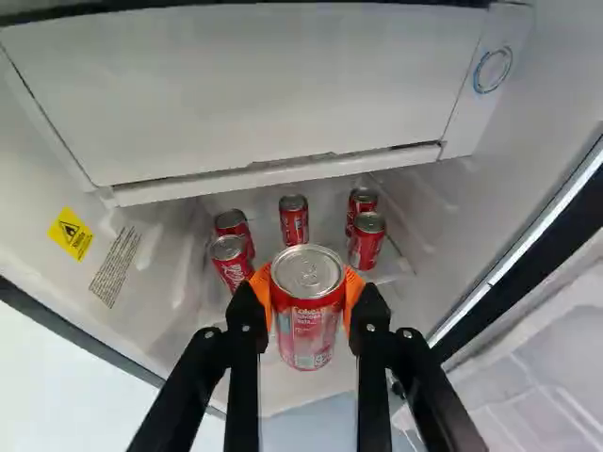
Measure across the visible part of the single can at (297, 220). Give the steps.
Real size ≈ 5.4 cm
Opposite edges: (280, 220), (308, 220)
Apparent size = 308 - 280 = 28 px
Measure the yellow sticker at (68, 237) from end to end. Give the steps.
Real size ≈ 2.4 cm
Opposite edges: (61, 246), (82, 222)
Apparent size = √((82 - 61)² + (246 - 222)²) = 32 px
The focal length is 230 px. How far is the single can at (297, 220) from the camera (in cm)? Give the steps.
Distance from the camera = focal length × real size / apparent size = 230 × 5.4 / 28 = 44.4 cm
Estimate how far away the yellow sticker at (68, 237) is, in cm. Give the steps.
Distance from the camera = focal length × real size / apparent size = 230 × 2.4 / 32 = 17.2 cm
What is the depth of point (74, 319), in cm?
16.7
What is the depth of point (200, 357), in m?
0.109
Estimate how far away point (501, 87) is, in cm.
21.4
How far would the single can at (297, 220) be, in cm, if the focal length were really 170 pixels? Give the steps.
Distance from the camera = focal length × real size / apparent size = 170 × 5.4 / 28 = 32.8 cm
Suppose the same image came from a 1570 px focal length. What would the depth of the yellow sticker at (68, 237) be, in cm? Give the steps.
Distance from the camera = focal length × real size / apparent size = 1570 × 2.4 / 32 = 117.8 cm
